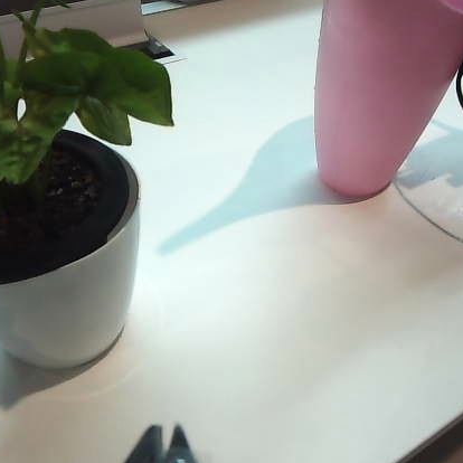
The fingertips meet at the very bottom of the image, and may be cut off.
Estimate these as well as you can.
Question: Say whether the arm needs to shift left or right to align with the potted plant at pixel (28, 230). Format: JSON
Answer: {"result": "left"}

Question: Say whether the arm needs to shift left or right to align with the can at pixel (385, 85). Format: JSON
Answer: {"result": "right"}

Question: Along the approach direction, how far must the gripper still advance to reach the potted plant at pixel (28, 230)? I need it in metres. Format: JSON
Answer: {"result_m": 0.184}

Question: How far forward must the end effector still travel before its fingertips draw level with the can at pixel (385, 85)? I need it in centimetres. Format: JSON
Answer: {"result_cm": 33.1}

